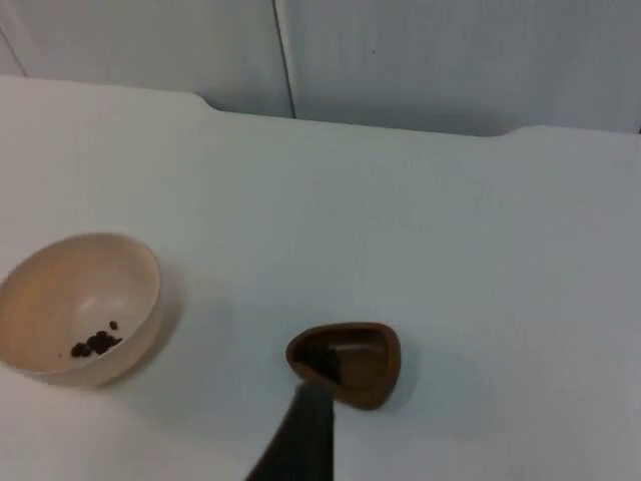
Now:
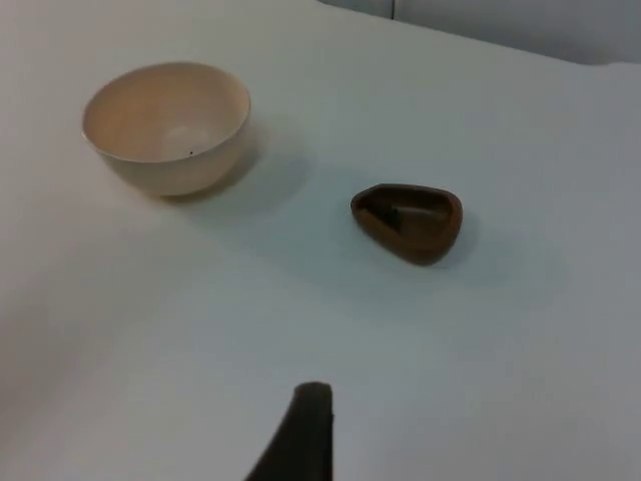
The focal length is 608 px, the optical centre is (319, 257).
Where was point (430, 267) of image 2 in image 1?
[377, 410]
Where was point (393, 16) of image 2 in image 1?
[294, 113]
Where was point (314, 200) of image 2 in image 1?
[249, 353]
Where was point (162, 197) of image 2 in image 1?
[88, 384]
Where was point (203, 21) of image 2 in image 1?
[98, 156]
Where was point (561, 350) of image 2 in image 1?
out of view
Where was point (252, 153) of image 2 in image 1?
[175, 309]
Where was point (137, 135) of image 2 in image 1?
[49, 319]
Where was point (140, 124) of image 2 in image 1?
[50, 306]
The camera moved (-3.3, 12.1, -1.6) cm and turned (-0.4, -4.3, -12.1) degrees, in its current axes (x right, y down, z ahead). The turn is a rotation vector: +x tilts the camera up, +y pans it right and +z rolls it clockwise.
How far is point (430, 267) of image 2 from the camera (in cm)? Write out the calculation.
In image 1: (377, 410)
Lens distortion: small
With the camera's turn undone = (377, 410) rotated by (0.4, 4.3, 12.1) degrees = (390, 420)
Parallax in y = 420 − 267 = 153 px
Pixels from centre = 420 − 257 = 163 px
Depth = (focal length × move down − pixels from centre × move ahead) / parallax = (608 × 12.1 − 163 × (-1.6)) / 153 = (7356.8 − (-260.8)) / 153 = 7617.6 / 153 = 49.8 cm
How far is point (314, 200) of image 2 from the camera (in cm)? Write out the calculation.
In image 1: (249, 353)
Lens distortion: small
With the camera's turn undone = (249, 353) rotated by (0.4, 4.3, 12.1) degrees = (277, 336)
Parallax in y = 336 − 200 = 136 px
Pixels from centre = 336 − 257 = 79 px
Depth = (focal length × move down − pixels from centre × move ahead) / parallax = (608 × 12.1 − 79 × (-1.6)) / 136 = (7356.8 − (-126.4)) / 136 = 7483.2 / 136 = 55.0 cm
